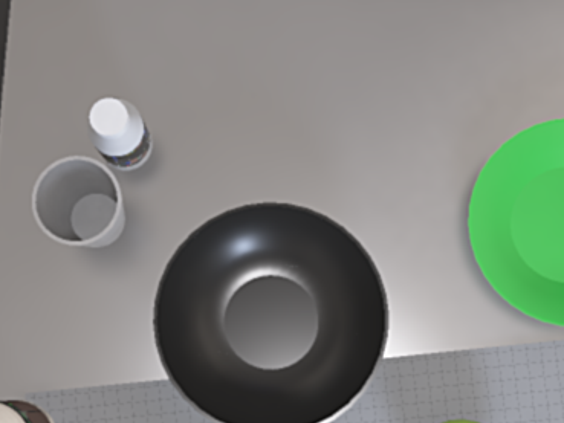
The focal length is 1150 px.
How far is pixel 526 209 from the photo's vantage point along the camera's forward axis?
1.00 m

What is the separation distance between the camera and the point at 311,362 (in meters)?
0.97

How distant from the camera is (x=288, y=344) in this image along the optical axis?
0.98m

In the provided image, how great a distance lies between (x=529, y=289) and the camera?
98.0 centimetres

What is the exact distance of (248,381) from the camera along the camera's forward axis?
0.97 m

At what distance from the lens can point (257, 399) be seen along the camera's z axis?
3.152ft

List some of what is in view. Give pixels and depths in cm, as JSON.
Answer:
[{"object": "bowl", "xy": [271, 319], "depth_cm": 98.1}, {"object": "cup", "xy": [78, 202], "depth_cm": 100.0}]

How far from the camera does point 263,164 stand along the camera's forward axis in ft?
3.31

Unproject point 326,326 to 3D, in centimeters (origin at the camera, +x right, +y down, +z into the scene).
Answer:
(3.8, 9.8, 98.0)

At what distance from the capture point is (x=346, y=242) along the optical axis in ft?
3.13

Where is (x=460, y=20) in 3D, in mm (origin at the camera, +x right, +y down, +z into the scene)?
(156, -167, 1028)
